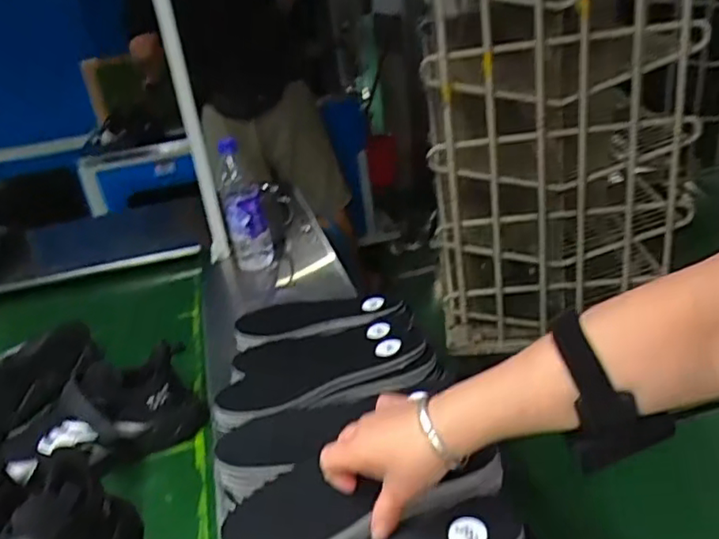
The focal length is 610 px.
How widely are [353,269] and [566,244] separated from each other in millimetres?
737

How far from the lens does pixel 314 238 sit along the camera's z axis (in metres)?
1.229

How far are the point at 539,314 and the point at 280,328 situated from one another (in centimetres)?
105.0

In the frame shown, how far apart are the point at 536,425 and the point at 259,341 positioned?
41.9 cm

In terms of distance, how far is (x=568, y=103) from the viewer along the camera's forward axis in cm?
146.0

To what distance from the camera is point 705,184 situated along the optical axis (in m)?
2.530

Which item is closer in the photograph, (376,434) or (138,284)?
(376,434)

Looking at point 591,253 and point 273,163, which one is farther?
point 273,163

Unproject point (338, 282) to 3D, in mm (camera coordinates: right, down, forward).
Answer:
(-35, 22, 1040)

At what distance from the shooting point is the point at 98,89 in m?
1.885

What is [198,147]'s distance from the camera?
3.273ft

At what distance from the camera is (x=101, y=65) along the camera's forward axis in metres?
1.827

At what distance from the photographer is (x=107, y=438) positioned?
0.672m

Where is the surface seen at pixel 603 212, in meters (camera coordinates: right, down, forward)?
(0.610, -0.142, 1.536)

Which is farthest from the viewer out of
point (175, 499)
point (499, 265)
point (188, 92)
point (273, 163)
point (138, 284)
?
point (273, 163)

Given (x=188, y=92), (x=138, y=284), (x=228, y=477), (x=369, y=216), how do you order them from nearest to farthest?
(x=228, y=477) < (x=188, y=92) < (x=138, y=284) < (x=369, y=216)

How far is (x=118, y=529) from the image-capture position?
0.559 m

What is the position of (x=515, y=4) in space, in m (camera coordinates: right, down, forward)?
(0.315, -0.537, 1.242)

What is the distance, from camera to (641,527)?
1.407 metres

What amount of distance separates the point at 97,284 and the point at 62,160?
1.194 m

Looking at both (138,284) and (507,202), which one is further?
(507,202)

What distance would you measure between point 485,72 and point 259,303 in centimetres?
81.5

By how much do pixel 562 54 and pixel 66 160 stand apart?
5.396ft
